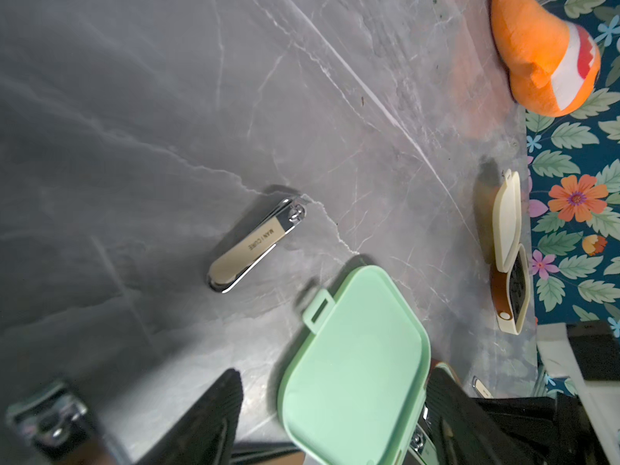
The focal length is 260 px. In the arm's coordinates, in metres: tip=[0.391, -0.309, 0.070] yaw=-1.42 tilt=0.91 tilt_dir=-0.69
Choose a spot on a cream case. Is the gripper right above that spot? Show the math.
Cream case: pixel (507, 217)
Going straight down, the gripper lands at: (270, 347)
Gap right in the image ≈ 0.314 m
Gap up in the image ≈ 0.090 m
Image right, in the arm's axes = (cos(yaw), sin(yaw)) = (cos(-1.42), sin(-1.42)) = (0.150, -0.989)
Image up, in the arm's axes = (-sin(yaw), cos(yaw)) = (0.989, 0.150)
Move = gap right × image right + gap up × image up = 0.314 × (0.150, -0.989) + 0.090 × (0.989, 0.150) = (0.136, -0.297) m
New position = tip + move = (0.391, -0.309) + (0.136, -0.297) = (0.527, -0.606) m
Length of the move = √(0.136² + (-0.297)²) = 0.327 m
Lined up (within 0.02 m)? 0.327 ≥ 0.02, so no
